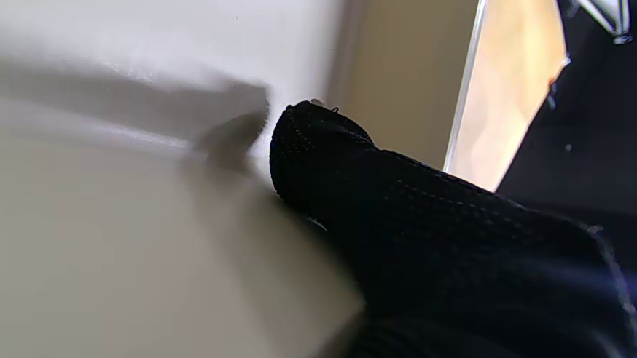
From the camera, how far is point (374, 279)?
2.76 inches

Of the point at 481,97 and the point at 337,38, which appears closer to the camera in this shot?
the point at 337,38

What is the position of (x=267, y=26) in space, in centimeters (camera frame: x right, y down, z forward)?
(-1.7, -4.9, 12.4)

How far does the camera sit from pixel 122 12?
9.1 centimetres

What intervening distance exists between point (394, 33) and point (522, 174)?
7.788ft

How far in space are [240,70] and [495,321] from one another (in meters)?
0.093

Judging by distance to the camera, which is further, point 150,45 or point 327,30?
point 327,30

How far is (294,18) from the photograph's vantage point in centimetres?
13.2

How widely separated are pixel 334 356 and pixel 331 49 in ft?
0.374

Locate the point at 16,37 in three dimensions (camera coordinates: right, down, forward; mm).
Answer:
(-67, -31, 77)

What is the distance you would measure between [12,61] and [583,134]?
9.061ft

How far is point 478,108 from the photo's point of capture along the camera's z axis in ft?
2.900

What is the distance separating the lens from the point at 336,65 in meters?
0.150

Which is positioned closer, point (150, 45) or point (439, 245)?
point (439, 245)

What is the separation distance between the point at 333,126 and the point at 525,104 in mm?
1081

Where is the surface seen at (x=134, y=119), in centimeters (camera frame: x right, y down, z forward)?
(-4.8, -1.6, 9.8)

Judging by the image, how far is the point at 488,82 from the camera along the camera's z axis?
0.912 m

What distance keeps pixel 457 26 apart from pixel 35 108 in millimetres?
131

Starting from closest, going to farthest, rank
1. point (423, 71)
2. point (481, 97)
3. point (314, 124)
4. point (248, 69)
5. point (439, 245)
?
1. point (439, 245)
2. point (314, 124)
3. point (248, 69)
4. point (423, 71)
5. point (481, 97)

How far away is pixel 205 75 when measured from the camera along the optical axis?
111 millimetres

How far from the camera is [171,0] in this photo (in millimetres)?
100

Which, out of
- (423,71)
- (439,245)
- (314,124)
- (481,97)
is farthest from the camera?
(481,97)

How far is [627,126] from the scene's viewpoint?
2.386 m
